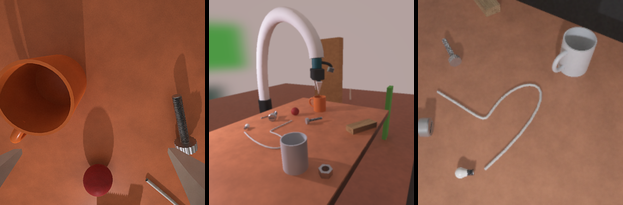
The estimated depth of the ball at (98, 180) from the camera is 22.2 centimetres.
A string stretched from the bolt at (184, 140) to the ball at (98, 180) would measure 12.7 centimetres.
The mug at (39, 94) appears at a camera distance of 21.7 centimetres.
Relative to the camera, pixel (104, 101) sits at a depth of 22.6 centimetres.
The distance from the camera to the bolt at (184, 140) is 21.8 centimetres.
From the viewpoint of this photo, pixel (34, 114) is 18.2 centimetres away.
